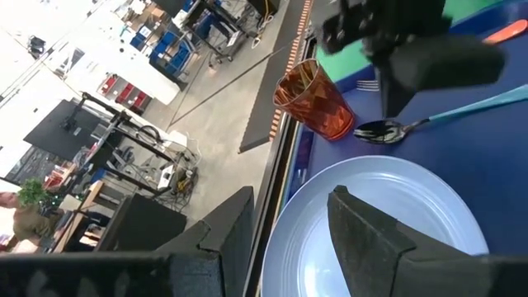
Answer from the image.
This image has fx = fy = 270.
How close are the fingertips to the spoon near 380,132, distance-wise, in meters? Use a full sentence.
Answer: Right now, the spoon near 380,132 is 0.300 m from the gripper tips.
remaining TCP advance to the plate near 391,182, in meters? Use a full sentence.
Answer: For the fingertips to be even with the plate near 391,182, the arm must advance 0.188 m.
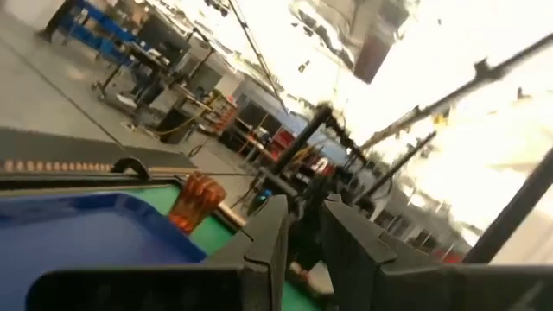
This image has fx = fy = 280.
How close are the fingertips to the tray near 100,229, distance-wise, in meters? Use a full sentence.
Answer: Right now, the tray near 100,229 is 0.411 m from the gripper tips.
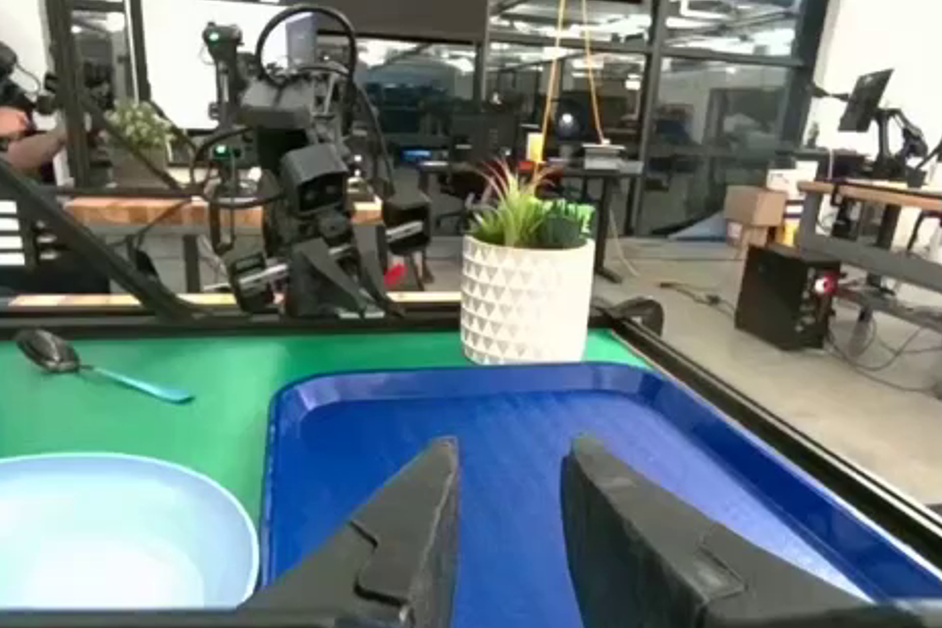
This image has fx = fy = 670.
How close are the fingertips to the tray near 353,423, distance-wise, in meters? Use a full sentence.
Answer: Right now, the tray near 353,423 is 0.436 m from the gripper tips.
